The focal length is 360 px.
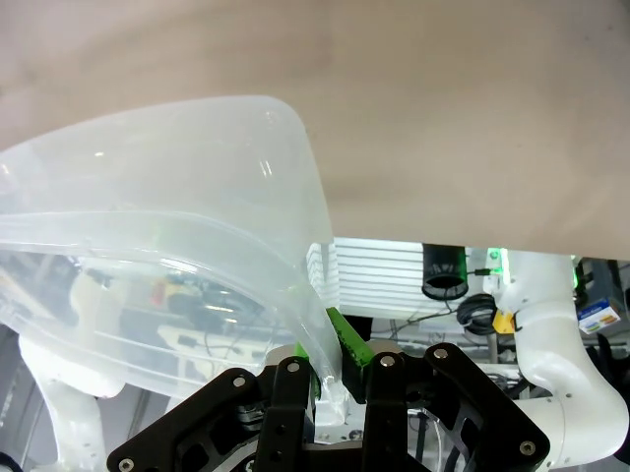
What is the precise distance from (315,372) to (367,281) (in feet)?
2.172

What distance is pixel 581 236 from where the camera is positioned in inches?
13.87

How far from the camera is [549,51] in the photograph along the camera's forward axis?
0.683 ft

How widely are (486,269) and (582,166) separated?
1.076 ft

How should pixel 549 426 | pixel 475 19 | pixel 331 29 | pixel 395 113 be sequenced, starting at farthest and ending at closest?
pixel 549 426
pixel 395 113
pixel 331 29
pixel 475 19

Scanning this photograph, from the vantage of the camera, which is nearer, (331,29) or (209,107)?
(331,29)

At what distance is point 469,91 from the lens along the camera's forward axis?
0.848 ft

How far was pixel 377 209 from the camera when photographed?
1.279 ft

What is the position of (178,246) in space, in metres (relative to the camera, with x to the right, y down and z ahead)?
(-0.041, 0.001, 0.101)

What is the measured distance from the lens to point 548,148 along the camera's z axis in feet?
0.914

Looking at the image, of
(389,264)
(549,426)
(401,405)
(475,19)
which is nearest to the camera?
(401,405)

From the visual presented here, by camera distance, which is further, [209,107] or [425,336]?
[425,336]

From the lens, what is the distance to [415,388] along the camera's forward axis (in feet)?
0.341

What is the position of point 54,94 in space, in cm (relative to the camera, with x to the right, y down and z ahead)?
(-31.2, -17.7, 31.9)

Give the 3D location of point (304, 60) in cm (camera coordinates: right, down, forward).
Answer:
(-0.9, -14.9, 26.6)

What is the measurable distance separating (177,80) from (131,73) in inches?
2.14

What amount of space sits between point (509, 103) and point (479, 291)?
54.3 centimetres

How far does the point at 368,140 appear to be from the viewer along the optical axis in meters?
0.319

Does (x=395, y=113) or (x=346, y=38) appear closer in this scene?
(x=346, y=38)

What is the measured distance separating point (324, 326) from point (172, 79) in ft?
0.947

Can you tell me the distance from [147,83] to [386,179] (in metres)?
0.261

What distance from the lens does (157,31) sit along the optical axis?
25.6cm

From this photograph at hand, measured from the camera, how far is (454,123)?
28.6cm
